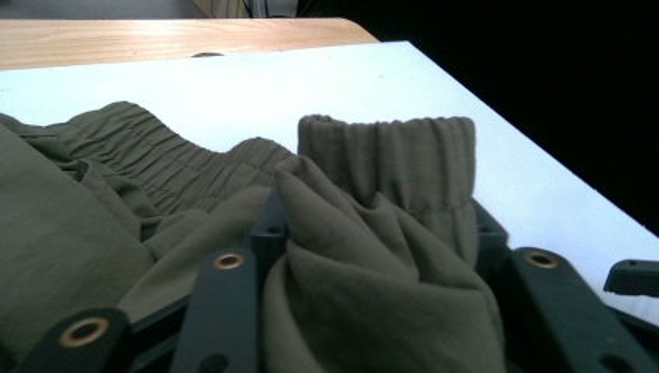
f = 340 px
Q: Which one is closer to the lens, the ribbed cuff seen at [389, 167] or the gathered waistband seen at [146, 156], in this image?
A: The ribbed cuff is closer.
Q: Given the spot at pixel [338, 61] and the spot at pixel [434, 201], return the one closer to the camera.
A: The spot at pixel [434, 201], I think.
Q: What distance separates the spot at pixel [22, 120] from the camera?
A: 7.0 inches.
